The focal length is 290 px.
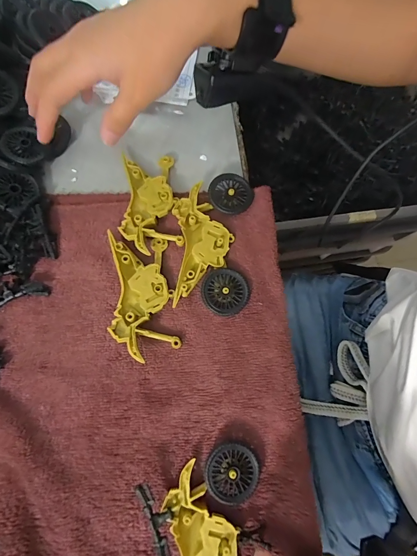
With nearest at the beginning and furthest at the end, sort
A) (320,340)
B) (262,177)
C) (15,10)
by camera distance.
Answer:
(15,10), (320,340), (262,177)

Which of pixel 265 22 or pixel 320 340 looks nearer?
pixel 265 22

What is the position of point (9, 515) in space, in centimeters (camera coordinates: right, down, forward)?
(-13.2, 15.8, 19.3)

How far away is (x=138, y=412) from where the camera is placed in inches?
8.51

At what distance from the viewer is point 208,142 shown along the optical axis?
284mm

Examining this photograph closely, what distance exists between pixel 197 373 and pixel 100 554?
0.424 ft

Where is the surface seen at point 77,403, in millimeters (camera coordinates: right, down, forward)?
(-97, 93, 215)

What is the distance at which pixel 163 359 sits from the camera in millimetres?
227

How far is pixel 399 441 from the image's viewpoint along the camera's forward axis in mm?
260

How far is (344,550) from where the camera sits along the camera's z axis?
33.4 centimetres

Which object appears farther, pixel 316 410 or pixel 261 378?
pixel 316 410

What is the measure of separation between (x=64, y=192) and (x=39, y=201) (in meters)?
0.025

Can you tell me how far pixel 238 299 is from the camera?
0.763ft

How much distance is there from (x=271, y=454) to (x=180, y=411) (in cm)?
7.3

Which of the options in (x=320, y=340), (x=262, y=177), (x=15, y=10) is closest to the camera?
(x=15, y=10)

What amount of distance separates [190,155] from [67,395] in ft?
0.758

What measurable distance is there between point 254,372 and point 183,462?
0.269ft

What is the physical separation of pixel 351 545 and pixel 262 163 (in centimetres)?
55.2

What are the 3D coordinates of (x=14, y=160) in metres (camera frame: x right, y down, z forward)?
(-0.164, -0.099, 0.246)

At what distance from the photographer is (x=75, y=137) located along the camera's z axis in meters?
0.279

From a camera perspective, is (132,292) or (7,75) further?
(7,75)

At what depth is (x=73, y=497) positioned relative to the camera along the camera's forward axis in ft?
0.651

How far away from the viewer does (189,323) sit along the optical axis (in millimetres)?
232
